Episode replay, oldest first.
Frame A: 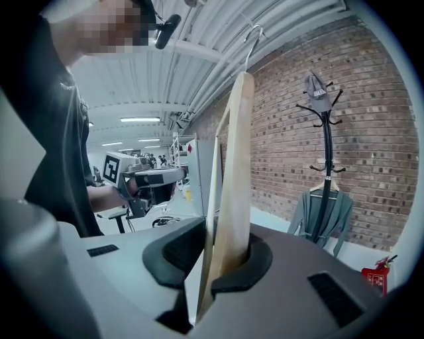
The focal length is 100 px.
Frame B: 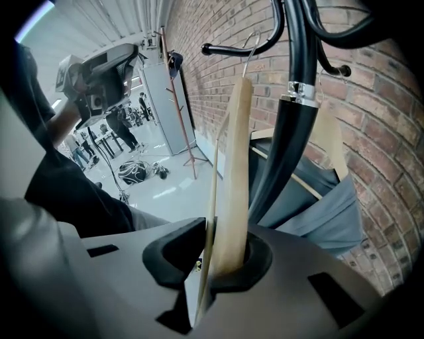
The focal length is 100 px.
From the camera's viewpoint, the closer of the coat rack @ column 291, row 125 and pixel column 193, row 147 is the coat rack @ column 291, row 125.
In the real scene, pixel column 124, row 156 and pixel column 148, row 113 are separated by 7.0 feet, point to point.
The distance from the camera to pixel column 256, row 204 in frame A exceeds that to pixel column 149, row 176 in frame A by 4.1 feet.
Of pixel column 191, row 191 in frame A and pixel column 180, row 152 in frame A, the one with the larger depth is pixel column 180, row 152 in frame A.
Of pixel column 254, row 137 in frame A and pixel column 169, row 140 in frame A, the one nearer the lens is pixel column 254, row 137 in frame A.
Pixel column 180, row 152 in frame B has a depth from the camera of 6.2 feet.
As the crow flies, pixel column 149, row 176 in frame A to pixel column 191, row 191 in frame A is 7.0 feet.
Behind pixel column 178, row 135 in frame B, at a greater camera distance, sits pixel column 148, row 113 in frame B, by 5.4 feet.
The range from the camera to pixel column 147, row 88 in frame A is 5.7 feet.
